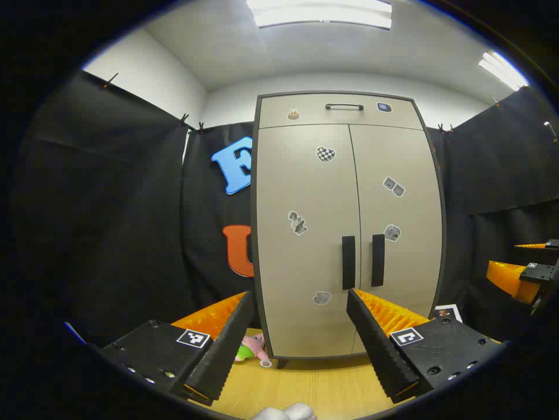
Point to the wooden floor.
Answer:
(310,388)

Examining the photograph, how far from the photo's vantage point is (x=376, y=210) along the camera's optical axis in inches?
16.92

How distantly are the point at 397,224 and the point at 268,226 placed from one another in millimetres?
342

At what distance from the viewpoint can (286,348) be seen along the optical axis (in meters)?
0.434

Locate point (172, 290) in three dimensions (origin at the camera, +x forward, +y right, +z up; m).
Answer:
(0.772, -0.572, -0.461)

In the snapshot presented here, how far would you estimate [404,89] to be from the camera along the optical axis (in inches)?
41.56

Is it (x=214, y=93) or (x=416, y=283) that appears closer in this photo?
(x=416, y=283)

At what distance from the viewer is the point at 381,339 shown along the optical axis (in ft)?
0.212

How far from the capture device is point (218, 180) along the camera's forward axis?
0.977 metres

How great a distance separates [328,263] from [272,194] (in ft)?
0.792

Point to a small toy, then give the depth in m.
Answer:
(249, 347), 0.667 m

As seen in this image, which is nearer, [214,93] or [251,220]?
[251,220]

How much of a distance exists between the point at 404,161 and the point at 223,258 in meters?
0.946

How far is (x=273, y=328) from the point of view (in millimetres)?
440

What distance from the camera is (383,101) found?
1.446 ft

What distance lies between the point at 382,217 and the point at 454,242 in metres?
0.672

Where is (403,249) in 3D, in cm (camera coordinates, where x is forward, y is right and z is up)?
(41.8, 33.8, -12.6)

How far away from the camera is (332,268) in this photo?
1.420ft

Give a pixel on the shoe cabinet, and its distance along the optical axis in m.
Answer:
[349,227], 0.435 m
